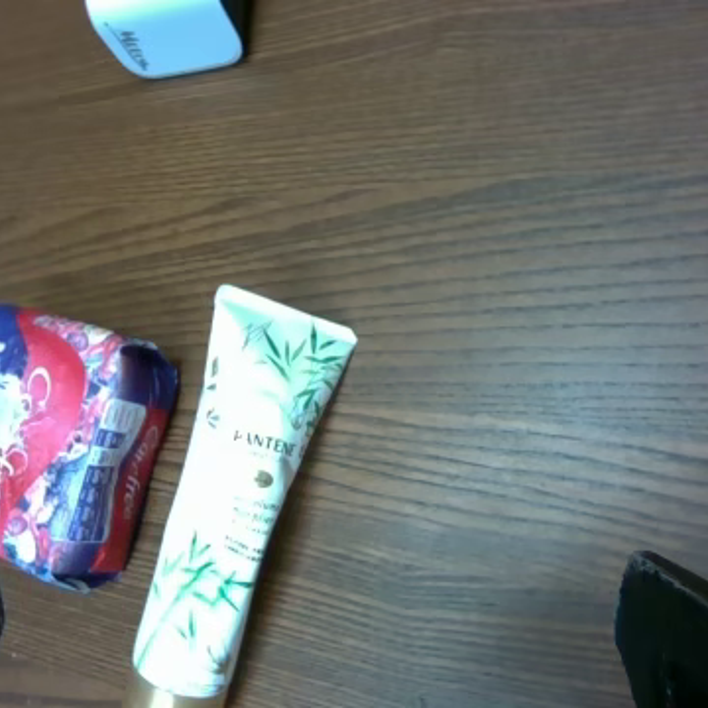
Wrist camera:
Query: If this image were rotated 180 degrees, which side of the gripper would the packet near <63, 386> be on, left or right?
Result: right
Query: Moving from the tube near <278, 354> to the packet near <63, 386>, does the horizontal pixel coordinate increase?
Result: no
